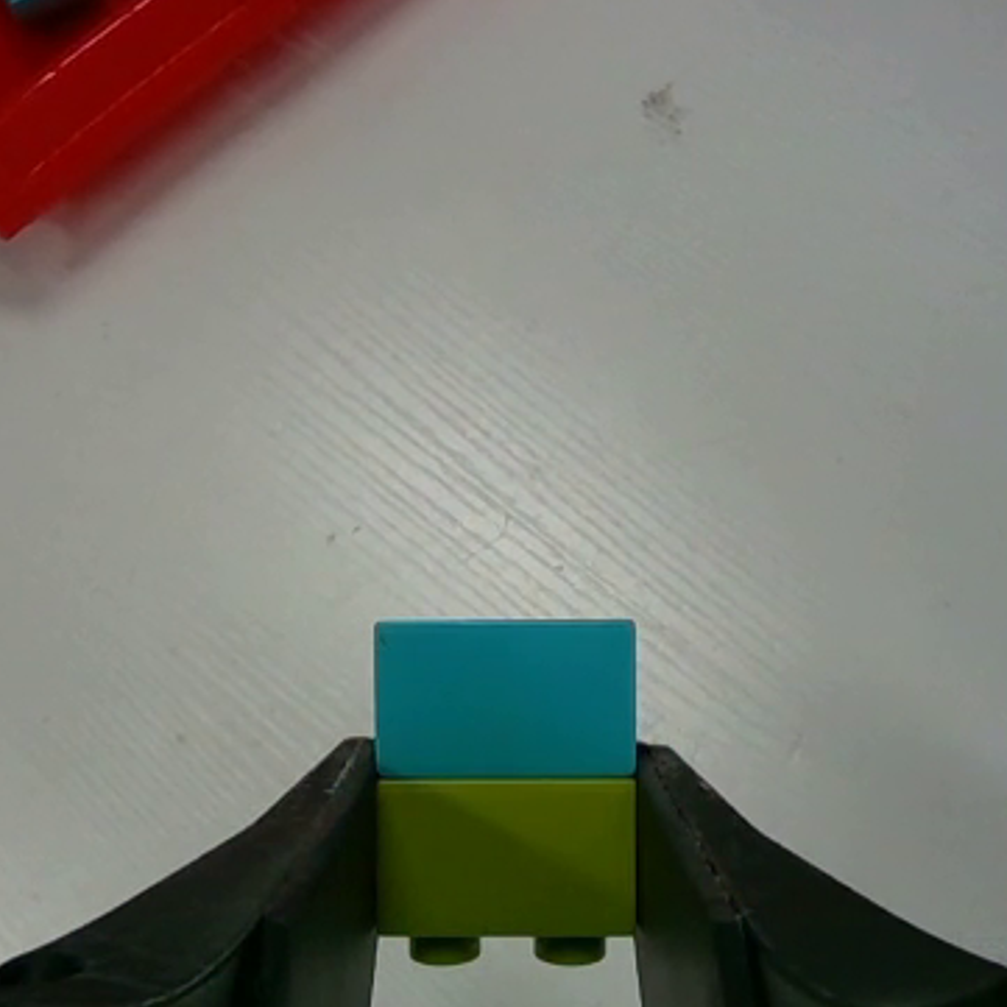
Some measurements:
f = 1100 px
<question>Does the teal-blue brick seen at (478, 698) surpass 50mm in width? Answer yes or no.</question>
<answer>No</answer>
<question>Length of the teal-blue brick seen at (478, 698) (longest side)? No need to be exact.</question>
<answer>31mm</answer>
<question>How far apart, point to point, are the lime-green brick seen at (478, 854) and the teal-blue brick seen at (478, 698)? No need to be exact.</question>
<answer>19mm</answer>
